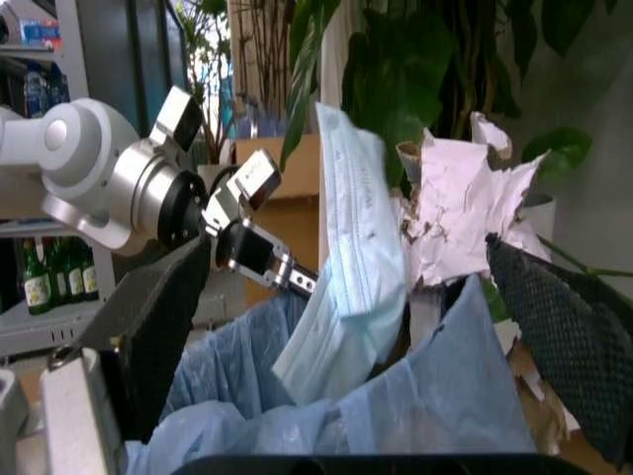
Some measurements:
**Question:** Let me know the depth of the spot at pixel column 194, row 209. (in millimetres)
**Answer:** Approximately 378 millimetres.

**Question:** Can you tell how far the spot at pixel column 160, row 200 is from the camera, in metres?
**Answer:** Approximately 0.357 metres.

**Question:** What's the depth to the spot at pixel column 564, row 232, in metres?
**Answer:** Approximately 0.825 metres.

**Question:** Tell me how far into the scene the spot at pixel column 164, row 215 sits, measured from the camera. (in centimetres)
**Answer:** Approximately 35.9 centimetres.

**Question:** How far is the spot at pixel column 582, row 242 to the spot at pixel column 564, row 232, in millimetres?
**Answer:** Approximately 42 millimetres.

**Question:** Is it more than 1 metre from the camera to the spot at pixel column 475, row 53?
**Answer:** No.

